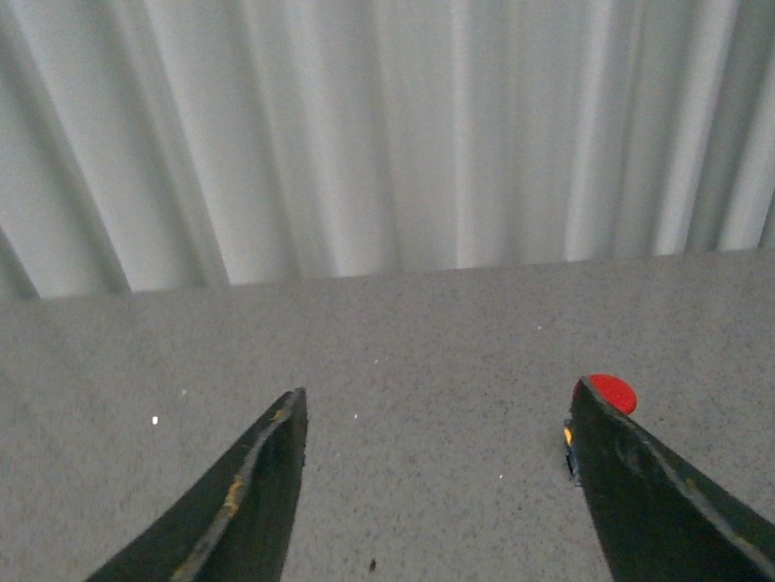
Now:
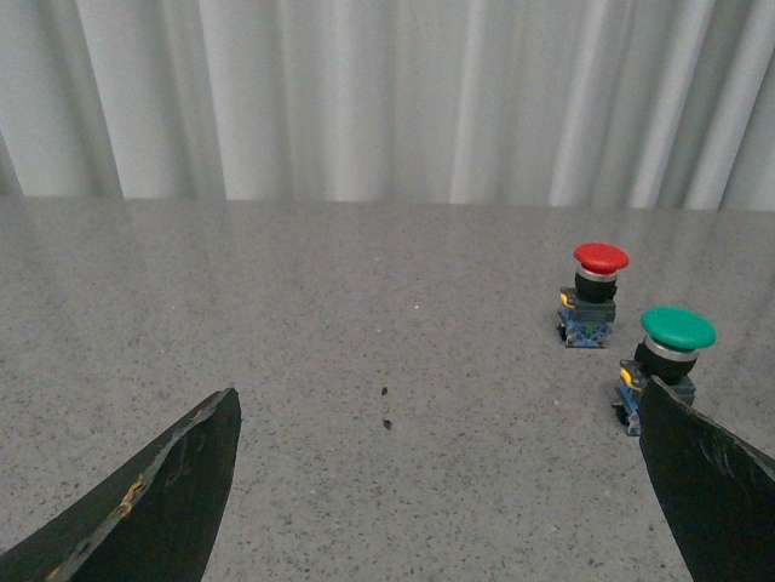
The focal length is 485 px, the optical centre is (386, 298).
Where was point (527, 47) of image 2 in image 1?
[523, 100]
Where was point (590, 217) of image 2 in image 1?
[611, 271]
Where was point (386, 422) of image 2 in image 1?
out of view
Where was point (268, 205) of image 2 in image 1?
[271, 285]
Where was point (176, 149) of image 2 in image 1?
[176, 238]
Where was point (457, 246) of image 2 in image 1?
[463, 330]
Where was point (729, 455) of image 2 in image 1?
on the gripper
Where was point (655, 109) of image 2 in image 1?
[675, 148]
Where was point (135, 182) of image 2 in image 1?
[140, 274]
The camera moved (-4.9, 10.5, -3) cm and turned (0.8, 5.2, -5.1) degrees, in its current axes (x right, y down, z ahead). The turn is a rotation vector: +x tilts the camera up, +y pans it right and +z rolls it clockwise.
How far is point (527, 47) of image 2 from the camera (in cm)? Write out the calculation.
Same point in image 1: (523, 100)
Lens distortion: small
Without the rotation = (523, 100) rotated by (-0.8, -5.2, 5.1) degrees = (492, 123)
Parallax in y = 123 - 47 = 76 px
Pixels from centre = 123 - 298 = -175 px
Depth = (focal length * move down - pixels from centre * move ahead) / parallax = (485 * 10.5 - (-175) * (-3)) / 76 = (5092.5 - 525) / 76 = 4567.5 / 76 = 60.1 cm
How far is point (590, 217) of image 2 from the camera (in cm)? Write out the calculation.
Same point in image 1: (611, 271)
Lens distortion: small
Without the rotation = (611, 271) rotated by (-0.8, -5.2, 5.1) degrees = (561, 296)
Parallax in y = 296 - 217 = 79 px
Pixels from centre = 296 - 298 = -2 px
Depth = (focal length * move down - pixels from centre * move ahead) / parallax = (485 * 10.5 - (-2) * (-3)) / 79 = (5092.5 - 6) / 79 = 5086.5 / 79 = 64.4 cm
